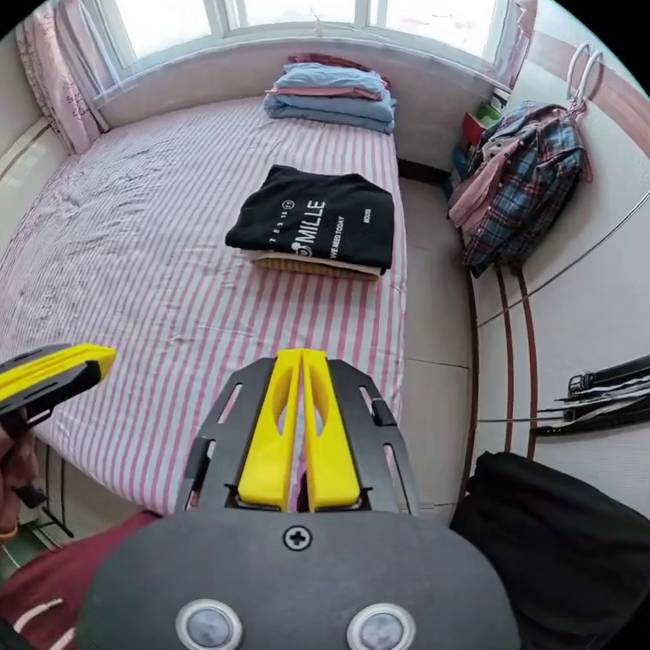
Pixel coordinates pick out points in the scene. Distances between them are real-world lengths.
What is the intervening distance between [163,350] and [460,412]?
1.470 m

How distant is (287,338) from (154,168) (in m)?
1.211

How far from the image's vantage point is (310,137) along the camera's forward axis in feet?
3.155

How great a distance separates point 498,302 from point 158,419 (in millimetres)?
1574

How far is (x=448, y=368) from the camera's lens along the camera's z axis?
1.291 meters

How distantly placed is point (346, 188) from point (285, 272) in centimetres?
32.4

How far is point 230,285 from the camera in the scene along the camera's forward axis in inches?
27.24

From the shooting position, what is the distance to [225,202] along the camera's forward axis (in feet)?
2.692

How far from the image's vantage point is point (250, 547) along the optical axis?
0.036m

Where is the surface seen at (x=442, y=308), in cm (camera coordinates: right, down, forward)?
(72.3, -11.4, 140.5)

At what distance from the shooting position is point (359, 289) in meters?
0.678

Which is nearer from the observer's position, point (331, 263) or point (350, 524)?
point (350, 524)

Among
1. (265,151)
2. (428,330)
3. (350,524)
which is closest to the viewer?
(350,524)

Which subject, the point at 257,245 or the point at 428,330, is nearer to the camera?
the point at 257,245

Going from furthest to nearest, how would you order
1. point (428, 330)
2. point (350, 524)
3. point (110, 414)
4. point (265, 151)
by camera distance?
point (428, 330) → point (265, 151) → point (110, 414) → point (350, 524)

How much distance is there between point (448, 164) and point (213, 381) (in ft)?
7.270

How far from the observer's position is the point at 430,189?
1770mm

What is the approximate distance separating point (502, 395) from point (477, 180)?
1.023 m

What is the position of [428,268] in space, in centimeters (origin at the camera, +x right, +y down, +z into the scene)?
(66.8, -36.9, 147.6)

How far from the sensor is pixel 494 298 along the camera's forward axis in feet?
3.775

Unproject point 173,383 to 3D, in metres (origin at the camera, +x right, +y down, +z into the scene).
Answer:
(-0.431, 0.161, 0.584)

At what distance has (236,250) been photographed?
0.735 m

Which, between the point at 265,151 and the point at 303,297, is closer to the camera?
the point at 303,297
